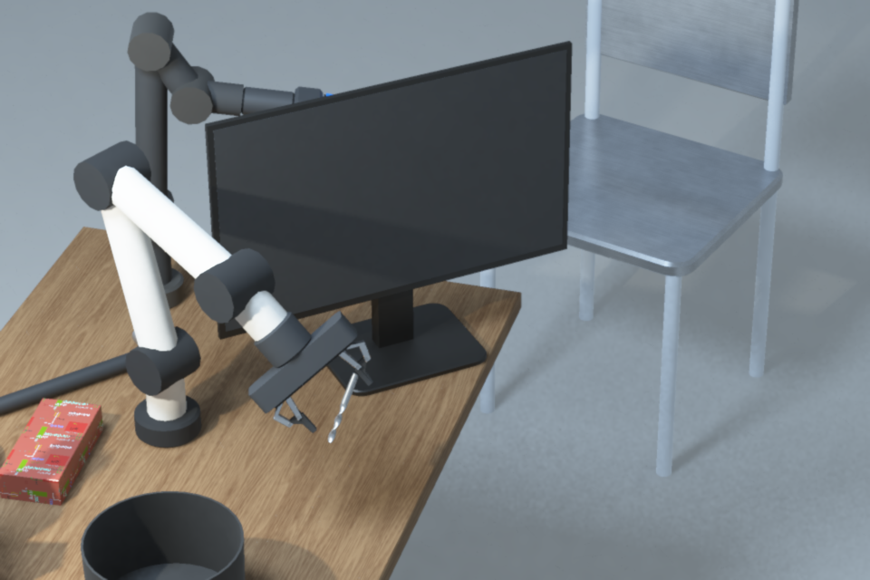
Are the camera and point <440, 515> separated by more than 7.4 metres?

No

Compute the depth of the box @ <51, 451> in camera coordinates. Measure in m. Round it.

3.4 metres

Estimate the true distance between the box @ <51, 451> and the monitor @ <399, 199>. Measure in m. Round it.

0.6 metres

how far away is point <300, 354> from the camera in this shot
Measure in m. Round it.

3.2 metres

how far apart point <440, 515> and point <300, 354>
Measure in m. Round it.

1.4 metres

